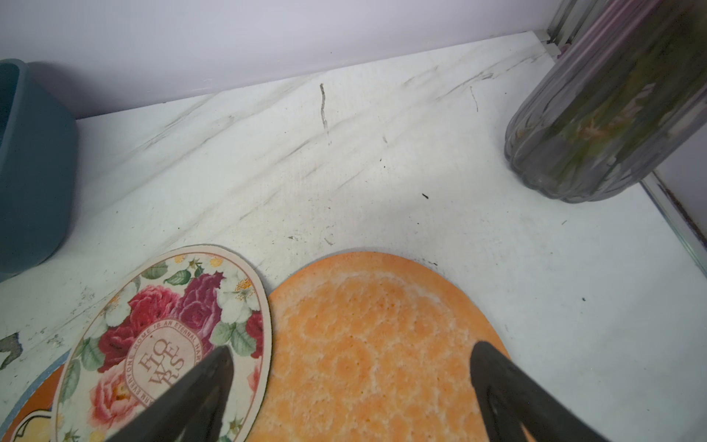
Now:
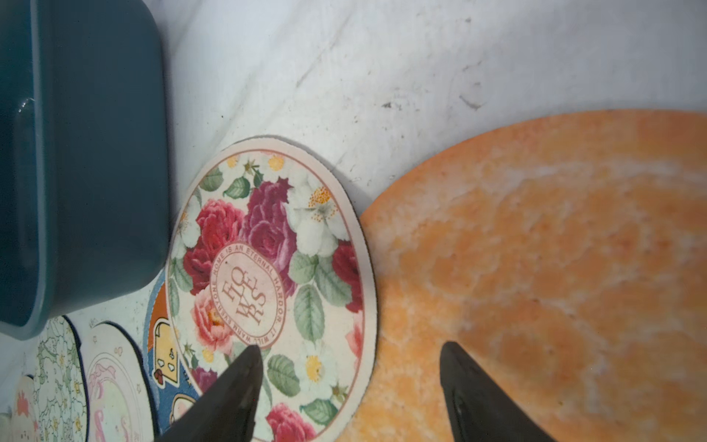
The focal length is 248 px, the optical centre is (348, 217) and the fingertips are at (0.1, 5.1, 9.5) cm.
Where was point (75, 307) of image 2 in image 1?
out of view
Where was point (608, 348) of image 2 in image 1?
[378, 356]
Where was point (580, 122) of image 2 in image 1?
[366, 255]
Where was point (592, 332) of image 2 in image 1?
[373, 349]
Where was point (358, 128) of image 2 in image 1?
[273, 247]
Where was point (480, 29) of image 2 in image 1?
[334, 212]
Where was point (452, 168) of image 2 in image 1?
[318, 271]
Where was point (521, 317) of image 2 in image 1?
[346, 346]
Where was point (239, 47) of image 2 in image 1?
[204, 190]
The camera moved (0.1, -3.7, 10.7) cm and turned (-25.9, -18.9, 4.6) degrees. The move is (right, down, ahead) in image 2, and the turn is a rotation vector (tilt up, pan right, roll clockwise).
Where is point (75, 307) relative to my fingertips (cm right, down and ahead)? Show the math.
Same point in image 1: out of view, so can't triangulate
Depth by eye ≈ 15.0 cm
Right of the camera ≈ -16.6 cm
Down from the camera ≈ 5.1 cm
Offset = (right, down, depth) - fingertips = (-16.6, 5.1, 15.0) - (0.1, 5.1, 9.5) = (-16.7, 0.0, 5.5) cm
Between the fingers? no
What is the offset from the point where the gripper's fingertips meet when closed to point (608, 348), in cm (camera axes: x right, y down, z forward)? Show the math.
Same point in image 1: (378, 356)
Lens distortion: small
Corrected for the turn = (378, 356) rotated by (25.9, 18.9, -4.6) degrees = (465, 232)
Shift in x = 465 - 608 = -143 px
Pixels from centre = 465 - 348 = 117 px
Depth = (focal length × move right - pixels from centre × move ahead) / shift = (248 × 0.1 - 117 × 10.7) / (-143) = (24.8 - 1251.9) / (-143) = -1227.1 / (-143) = 8.6 cm
Right of the camera ≈ 9.0 cm
Down from the camera ≈ 4.3 cm
Offset = (right, down, depth) - fingertips = (9.0, 4.3, 8.6) - (0.1, 5.1, 9.5) = (8.9, -0.8, -0.9) cm
Between the fingers? no
